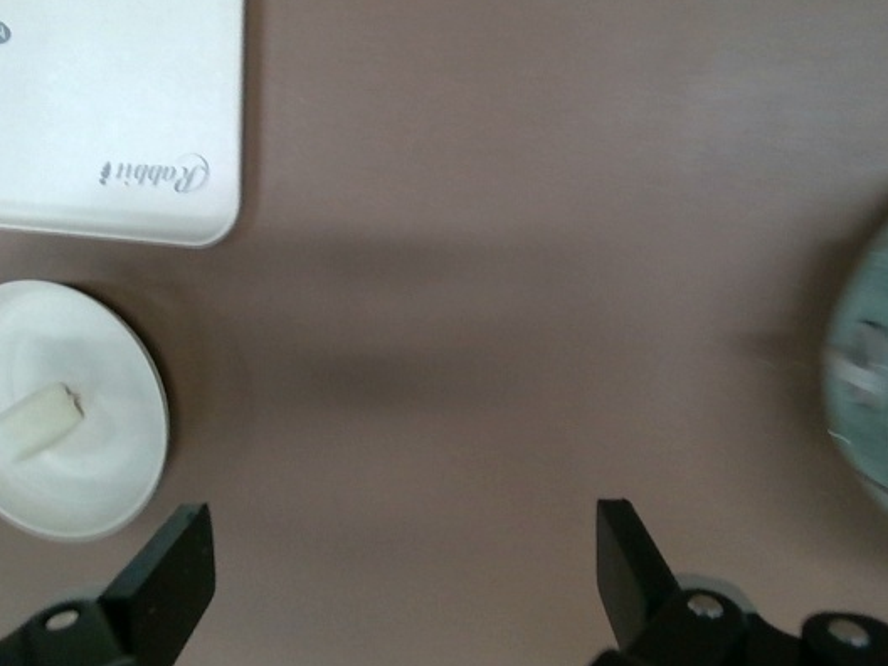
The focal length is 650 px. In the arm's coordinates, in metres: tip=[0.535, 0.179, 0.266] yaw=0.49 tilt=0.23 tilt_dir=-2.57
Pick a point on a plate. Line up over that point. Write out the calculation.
Plate: at (93, 476)
Spot straight below the gripper: (521, 314)
Gap right in the image ≈ -0.331 m
Gap up in the image ≈ -0.138 m
Image right, in the arm's axes = (cos(yaw), sin(yaw)) = (cos(0.49), sin(0.49)) = (0.882, 0.471)
Image up, in the arm's axes = (-sin(yaw), cos(yaw)) = (-0.471, 0.882)
Move = gap right × image right + gap up × image up = -0.331 × (0.882, 0.471) + (-0.138) × (-0.471, 0.882) = (-0.227, -0.278) m
Goal = tip + move = (0.535, 0.179) + (-0.227, -0.278) = (0.308, -0.099) m
Distance to move = √((-0.227)² + (-0.278)²) = 0.359 m
Lined up to begin with (within 0.02 m)? 0.359 ≥ 0.02, so no
